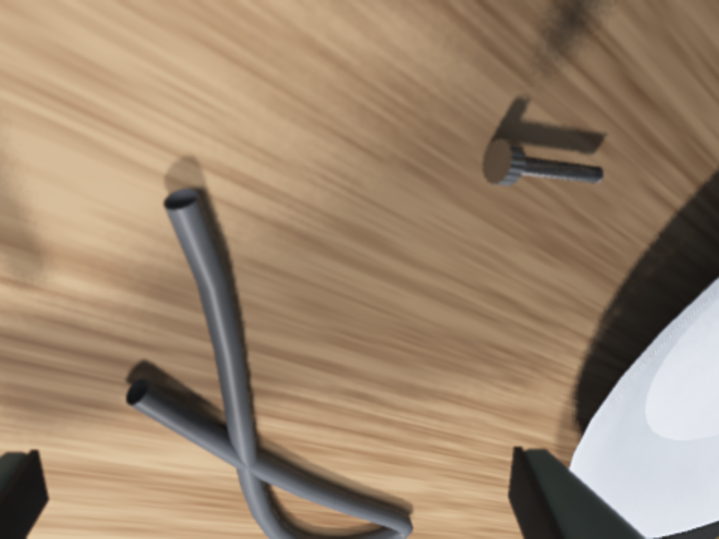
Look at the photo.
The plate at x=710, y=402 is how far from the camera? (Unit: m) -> The plate at x=710, y=402 has a depth from the camera of 0.244 meters.
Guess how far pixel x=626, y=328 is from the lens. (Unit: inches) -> The distance between the lens and pixel x=626, y=328 is 7.8 inches.
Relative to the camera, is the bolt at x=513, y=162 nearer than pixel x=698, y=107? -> yep
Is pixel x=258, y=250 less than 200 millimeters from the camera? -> yep
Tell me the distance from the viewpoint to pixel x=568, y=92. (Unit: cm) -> Looking through the camera, pixel x=568, y=92 is about 13.2 centimeters away.
